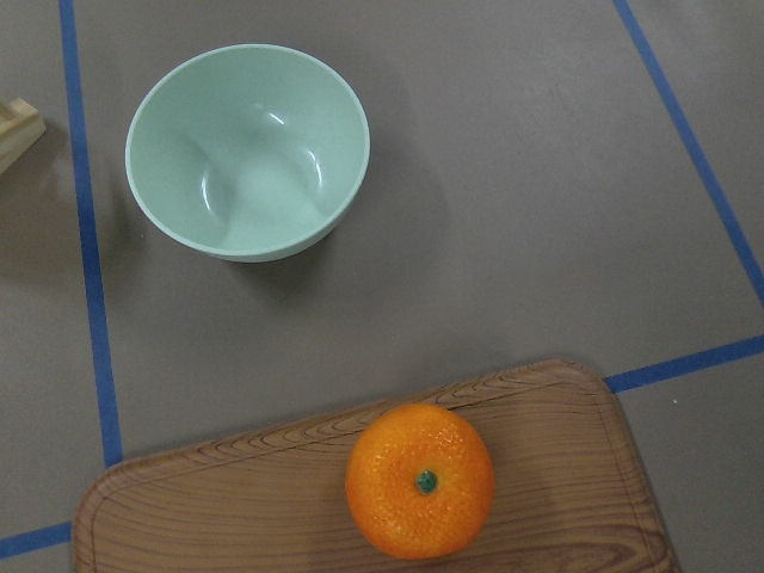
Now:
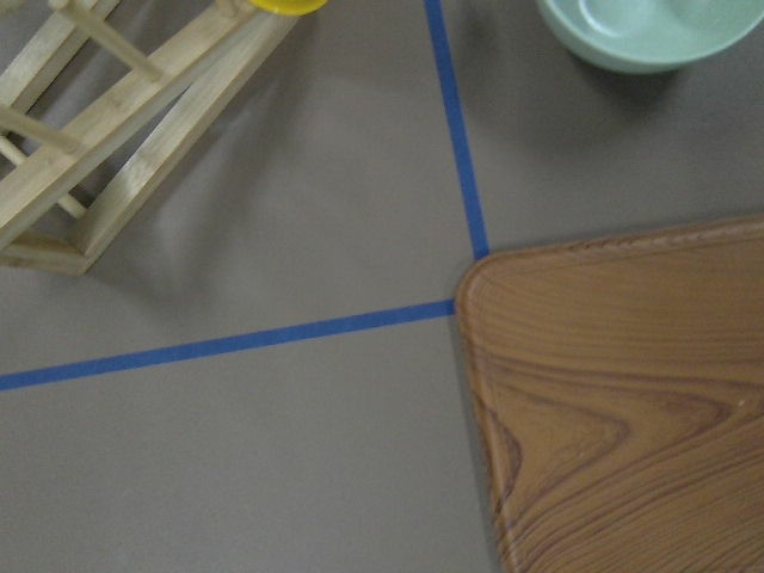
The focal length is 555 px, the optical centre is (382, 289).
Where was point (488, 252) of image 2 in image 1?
[118, 461]
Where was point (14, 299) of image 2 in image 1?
out of view
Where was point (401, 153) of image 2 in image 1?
[36, 357]
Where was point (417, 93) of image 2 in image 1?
[59, 295]
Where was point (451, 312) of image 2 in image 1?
[70, 537]
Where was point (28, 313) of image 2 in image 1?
out of view
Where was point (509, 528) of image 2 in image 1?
out of view
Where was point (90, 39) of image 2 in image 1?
out of view
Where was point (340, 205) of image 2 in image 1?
out of view
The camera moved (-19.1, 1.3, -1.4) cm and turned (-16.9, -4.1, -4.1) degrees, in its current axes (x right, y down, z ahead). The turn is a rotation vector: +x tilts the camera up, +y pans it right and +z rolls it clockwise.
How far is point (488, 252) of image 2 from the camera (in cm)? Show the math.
Same point in image 1: (118, 461)
Lens distortion: small
Corrected for the turn = (118, 461) rotated by (16.9, 4.1, 4.1) degrees = (170, 273)
Parallax in x = 170 - 488 = -318 px
Pixels from centre = 170 - 382 = -212 px
Depth = (focal length * move right - pixels from centre * move ahead) / parallax = (555 * (-19.1) - (-212) * (-1.4)) / (-318) = (-10600.5 - 296.8) / (-318) = -10897.3 / (-318) = 34.3 cm
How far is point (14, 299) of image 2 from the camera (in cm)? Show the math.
Same point in image 1: out of view, so can't triangulate
Depth by eye ≈ 36.3 cm
